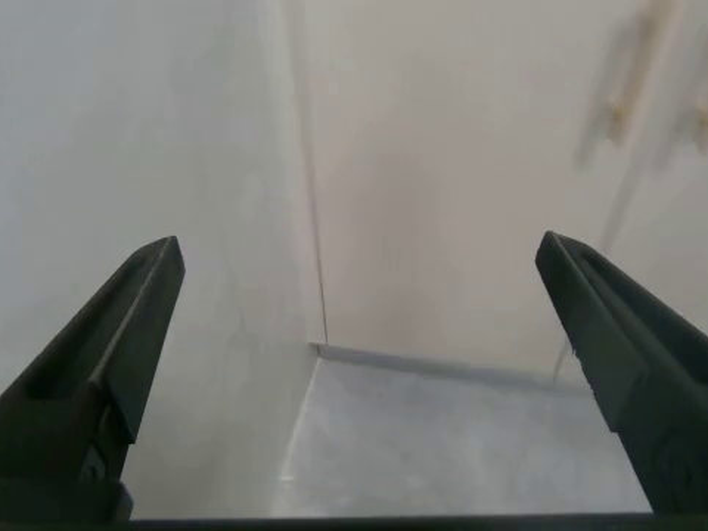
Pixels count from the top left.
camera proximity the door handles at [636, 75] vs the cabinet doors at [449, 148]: door handles
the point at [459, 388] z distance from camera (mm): 976
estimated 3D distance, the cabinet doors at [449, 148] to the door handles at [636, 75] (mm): 207
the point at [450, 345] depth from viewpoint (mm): 841
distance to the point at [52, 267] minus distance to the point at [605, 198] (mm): -289
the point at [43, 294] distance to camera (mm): 311
